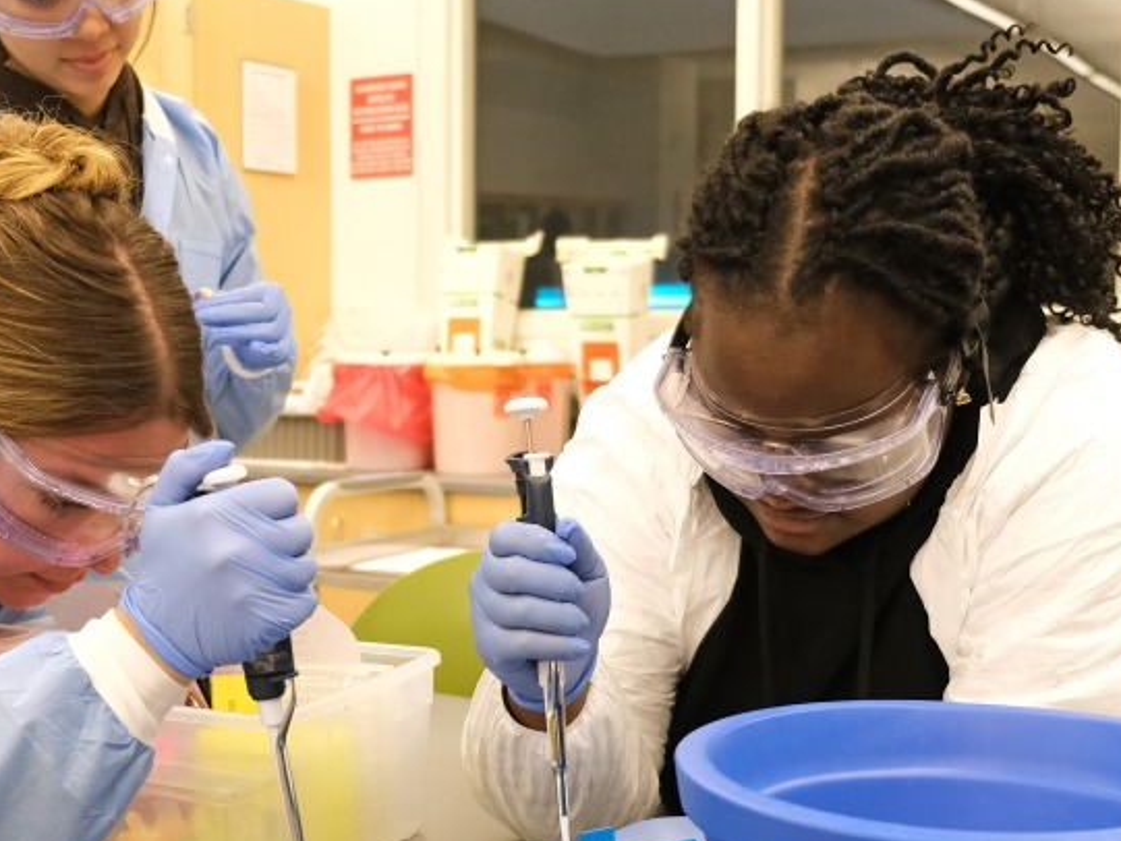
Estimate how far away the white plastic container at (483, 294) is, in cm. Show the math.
Edge pixels: (488, 241), (488, 354)
Actual span ~ 27.5 cm
Apparent span = 354 - 241 = 113 px
Focal length ~ 1520 px
Distance = focal length * actual span / apparent span = 1520 * 27.5 / 113 = 369.9 cm
